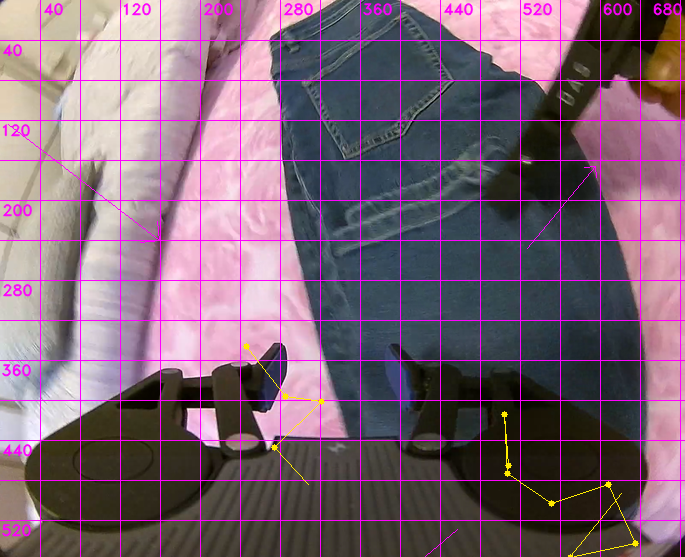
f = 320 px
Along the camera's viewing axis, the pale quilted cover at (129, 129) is 40 centimeters out.
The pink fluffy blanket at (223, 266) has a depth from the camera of 34 centimeters.
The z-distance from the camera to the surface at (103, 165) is 41 centimeters.
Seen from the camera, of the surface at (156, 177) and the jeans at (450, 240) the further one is the surface at (156, 177).
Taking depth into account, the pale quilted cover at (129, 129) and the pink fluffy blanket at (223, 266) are 33 centimeters apart.
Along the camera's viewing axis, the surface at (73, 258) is 38 centimeters out.
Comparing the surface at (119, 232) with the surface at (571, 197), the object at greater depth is the surface at (119, 232).
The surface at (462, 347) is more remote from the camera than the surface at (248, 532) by 15 centimeters.
